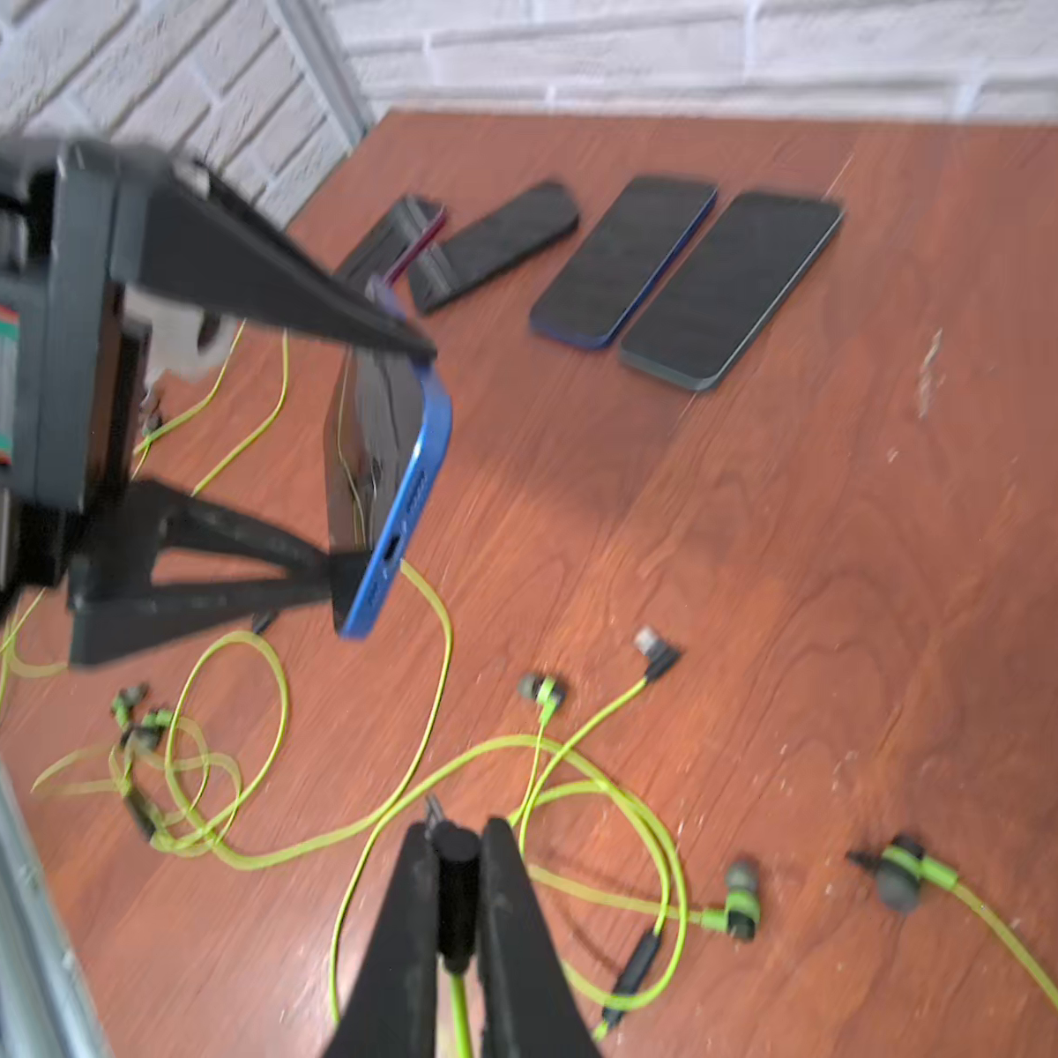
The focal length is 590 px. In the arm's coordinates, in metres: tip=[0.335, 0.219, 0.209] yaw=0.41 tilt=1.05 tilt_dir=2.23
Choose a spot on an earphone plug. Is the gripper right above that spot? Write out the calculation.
Earphone plug: pixel (457, 871)
Where the gripper would land: (465, 858)
Error right in the image ≈ 0.006 m
Error up in the image ≈ -0.002 m
Image right, in the arm's axes = (cos(yaw), sin(yaw)) = (cos(0.41), sin(0.41)) = (0.917, 0.399)
Image up, in the arm's axes = (-sin(yaw), cos(yaw)) = (-0.399, 0.917)
Move = error right × image right + error up × image up = 0.006 × (0.917, 0.399) + (-0.002) × (-0.399, 0.917) = (0.006, 0.001) m
Target = tip + move = (0.335, 0.219) + (0.006, 0.001) = (0.341, 0.220) m
Length of the move = √(0.006² + 0.001²) = 0.006 m
Lined up (within 0.02 m)? 0.006 < 0.02, so yes
